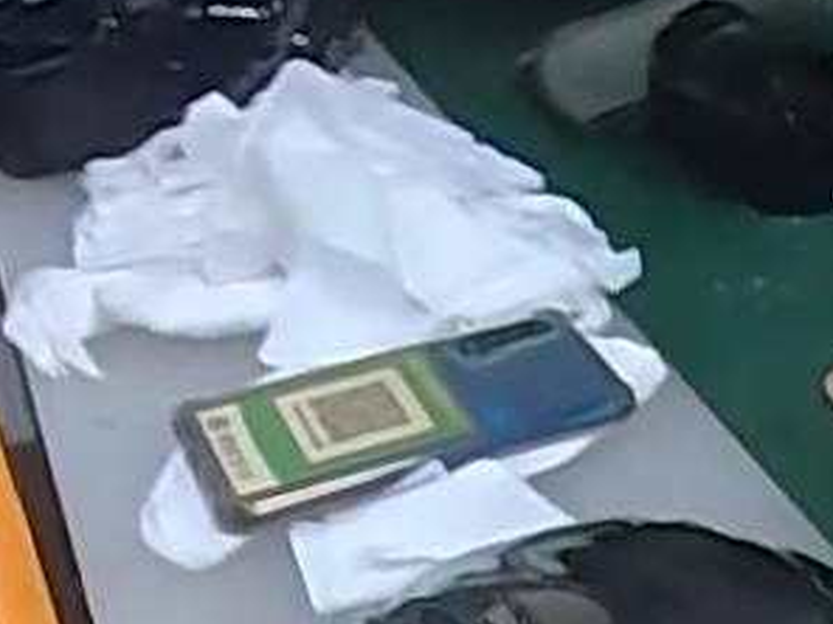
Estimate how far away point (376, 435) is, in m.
0.58
